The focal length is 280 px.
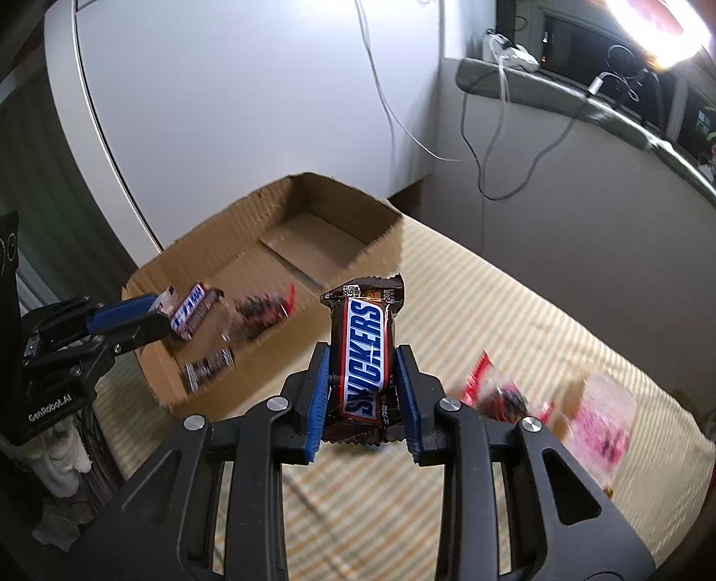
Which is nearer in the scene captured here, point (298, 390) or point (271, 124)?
point (298, 390)

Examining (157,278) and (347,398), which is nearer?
(347,398)

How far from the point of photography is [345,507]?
0.474 feet

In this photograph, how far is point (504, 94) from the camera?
1.261ft

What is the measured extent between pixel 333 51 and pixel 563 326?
1.529ft

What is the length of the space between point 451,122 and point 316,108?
337 mm

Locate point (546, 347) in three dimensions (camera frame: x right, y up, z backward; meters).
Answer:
(0.176, -0.062, -0.212)

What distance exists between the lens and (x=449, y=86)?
0.46 m

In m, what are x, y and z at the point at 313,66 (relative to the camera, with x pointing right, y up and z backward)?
(-0.065, 0.308, -0.299)

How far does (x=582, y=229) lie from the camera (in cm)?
42.4

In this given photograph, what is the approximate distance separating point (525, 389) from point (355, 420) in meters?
0.18

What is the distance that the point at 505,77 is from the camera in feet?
1.18

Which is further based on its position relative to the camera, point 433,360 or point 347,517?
point 433,360

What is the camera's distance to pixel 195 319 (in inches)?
9.08

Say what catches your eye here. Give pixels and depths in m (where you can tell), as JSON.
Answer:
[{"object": "box", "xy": [179, 259], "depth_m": 0.254}, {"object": "red packet", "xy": [497, 393], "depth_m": 0.167}, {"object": "pink bag", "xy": [600, 425]}]

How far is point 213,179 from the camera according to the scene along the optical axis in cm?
30.5

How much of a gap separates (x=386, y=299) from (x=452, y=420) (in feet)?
0.22

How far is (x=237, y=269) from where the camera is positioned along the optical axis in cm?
29.3
